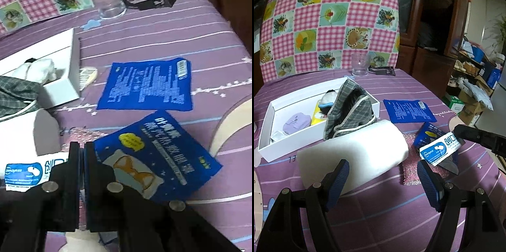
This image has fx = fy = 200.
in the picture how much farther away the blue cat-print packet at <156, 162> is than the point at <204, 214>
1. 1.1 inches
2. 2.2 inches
1.
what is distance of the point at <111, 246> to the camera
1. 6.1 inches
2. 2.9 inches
1.
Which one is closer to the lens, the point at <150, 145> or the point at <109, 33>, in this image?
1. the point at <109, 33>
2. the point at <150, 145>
2.
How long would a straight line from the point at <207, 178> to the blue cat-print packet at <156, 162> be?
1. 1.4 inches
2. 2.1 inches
2.
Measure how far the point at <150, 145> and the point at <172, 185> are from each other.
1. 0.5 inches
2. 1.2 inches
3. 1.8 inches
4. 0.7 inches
3.
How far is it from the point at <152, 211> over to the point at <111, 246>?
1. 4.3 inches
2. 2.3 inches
1.
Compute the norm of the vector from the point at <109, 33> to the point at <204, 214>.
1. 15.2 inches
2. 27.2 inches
1.
